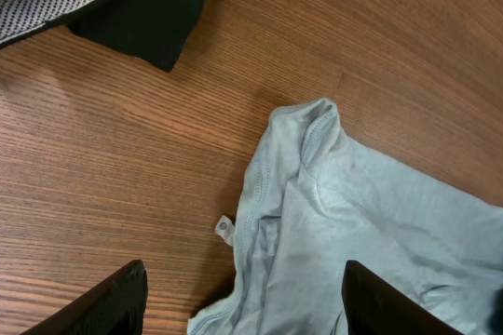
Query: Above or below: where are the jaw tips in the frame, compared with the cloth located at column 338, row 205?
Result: Below
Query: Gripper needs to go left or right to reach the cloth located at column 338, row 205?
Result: Right
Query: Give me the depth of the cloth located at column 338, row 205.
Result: 0.286 meters
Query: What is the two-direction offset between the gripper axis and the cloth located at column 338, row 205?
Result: 0.087 meters right, 0.085 meters down
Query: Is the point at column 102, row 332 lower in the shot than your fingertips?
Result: Yes
